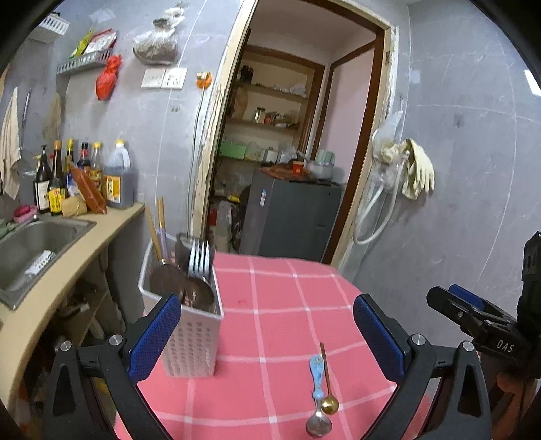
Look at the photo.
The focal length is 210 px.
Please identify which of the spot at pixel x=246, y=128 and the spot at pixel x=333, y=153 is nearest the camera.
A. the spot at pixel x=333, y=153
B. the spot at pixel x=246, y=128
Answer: A
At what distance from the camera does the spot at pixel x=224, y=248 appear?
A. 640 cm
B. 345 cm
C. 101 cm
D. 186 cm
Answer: D
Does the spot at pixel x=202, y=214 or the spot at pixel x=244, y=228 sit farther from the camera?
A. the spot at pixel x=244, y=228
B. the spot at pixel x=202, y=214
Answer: A
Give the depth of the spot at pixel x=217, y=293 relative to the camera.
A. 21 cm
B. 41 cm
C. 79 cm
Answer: A
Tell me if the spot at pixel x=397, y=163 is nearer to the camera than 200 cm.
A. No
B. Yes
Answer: B
